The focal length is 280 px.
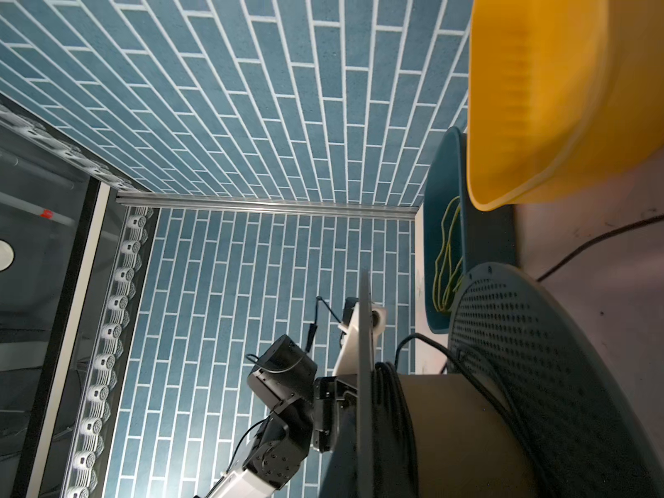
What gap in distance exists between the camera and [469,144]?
0.28 meters

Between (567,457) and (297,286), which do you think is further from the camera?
(297,286)

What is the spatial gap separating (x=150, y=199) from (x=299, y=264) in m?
0.51

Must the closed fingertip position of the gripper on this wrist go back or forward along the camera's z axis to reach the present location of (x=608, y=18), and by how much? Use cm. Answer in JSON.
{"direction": "forward", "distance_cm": 3.1}

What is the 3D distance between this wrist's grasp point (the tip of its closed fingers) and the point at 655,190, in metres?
0.21

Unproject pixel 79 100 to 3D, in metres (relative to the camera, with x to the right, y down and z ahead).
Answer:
(-0.449, -0.250, 0.574)

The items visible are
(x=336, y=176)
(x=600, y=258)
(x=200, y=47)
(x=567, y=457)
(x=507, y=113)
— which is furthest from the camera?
(x=336, y=176)

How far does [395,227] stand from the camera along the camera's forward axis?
90.9 cm

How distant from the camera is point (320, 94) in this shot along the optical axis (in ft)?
1.62

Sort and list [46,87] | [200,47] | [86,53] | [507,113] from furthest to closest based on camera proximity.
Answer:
[46,87], [86,53], [200,47], [507,113]

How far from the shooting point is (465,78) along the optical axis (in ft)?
1.41

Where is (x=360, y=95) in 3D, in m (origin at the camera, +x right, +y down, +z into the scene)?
(0.053, -0.244, 0.486)

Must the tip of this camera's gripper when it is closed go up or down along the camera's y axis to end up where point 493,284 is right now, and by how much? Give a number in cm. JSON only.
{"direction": "up", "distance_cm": 3.8}

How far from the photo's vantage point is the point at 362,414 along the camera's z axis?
2.88 inches

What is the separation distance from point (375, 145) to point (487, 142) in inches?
13.92

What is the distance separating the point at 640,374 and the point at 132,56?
67.2 centimetres

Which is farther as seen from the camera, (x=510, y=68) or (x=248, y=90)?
(x=248, y=90)

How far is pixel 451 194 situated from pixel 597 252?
0.28 m

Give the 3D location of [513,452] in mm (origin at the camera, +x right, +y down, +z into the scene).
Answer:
(66, 70, 93)

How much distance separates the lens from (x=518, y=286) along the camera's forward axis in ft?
0.33

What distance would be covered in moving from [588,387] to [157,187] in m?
1.06

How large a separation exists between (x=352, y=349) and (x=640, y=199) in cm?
26.4

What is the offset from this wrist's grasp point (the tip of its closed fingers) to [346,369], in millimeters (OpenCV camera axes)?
(8, 71, 215)

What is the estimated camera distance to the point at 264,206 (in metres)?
0.94

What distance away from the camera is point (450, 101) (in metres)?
0.47

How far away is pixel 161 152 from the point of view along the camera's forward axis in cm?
72.2

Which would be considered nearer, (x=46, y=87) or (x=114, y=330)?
(x=46, y=87)
